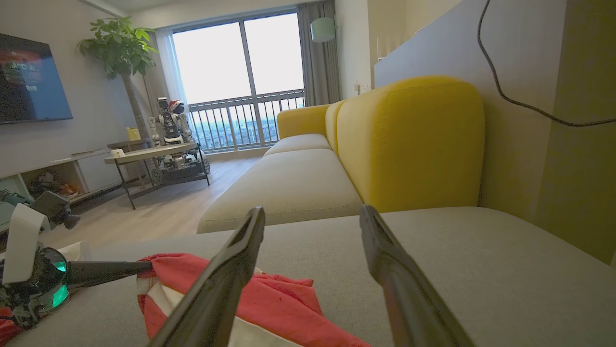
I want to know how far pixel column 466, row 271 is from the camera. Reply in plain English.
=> Around 34 cm.
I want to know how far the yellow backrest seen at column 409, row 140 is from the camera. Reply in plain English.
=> Around 63 cm.
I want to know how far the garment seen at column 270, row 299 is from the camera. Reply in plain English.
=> Around 25 cm.
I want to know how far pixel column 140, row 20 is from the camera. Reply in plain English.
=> Around 340 cm.
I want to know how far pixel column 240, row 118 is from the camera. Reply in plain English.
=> Around 407 cm.
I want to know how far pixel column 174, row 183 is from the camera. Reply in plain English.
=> Around 265 cm.
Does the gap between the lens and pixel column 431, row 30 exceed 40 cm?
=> yes
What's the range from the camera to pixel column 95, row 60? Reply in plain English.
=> Estimated at 277 cm.
